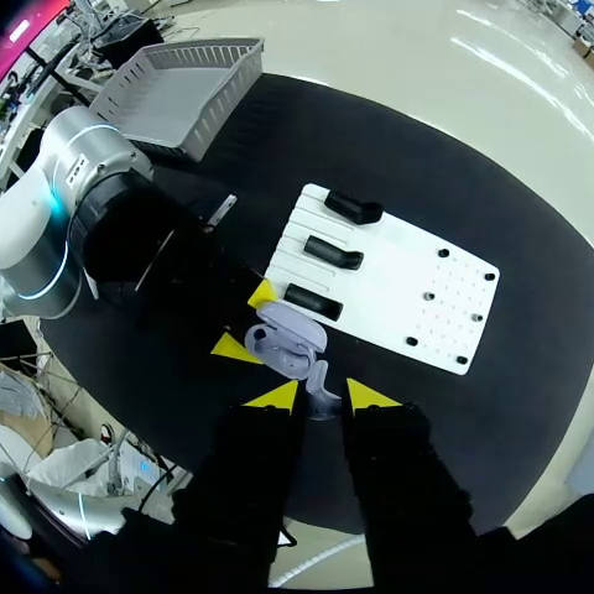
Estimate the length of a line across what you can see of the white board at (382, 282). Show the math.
Actual size ≈ 15.8 cm
Endpoints: (360, 339), (406, 222)
Apparent size = √((406 - 360)² + (339 - 222)²) = 126 px
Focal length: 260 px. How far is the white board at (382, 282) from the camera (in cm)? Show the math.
Depth = focal length · actual size / apparent size = 260 · 15.8 / 126 = 32.6 cm
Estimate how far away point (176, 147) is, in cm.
25.4
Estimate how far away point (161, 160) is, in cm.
32.1
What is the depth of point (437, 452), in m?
0.309
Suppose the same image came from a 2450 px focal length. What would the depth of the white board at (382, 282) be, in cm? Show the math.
Depth = focal length · actual size / apparent size = 2450 · 15.8 / 126 = 307.2 cm
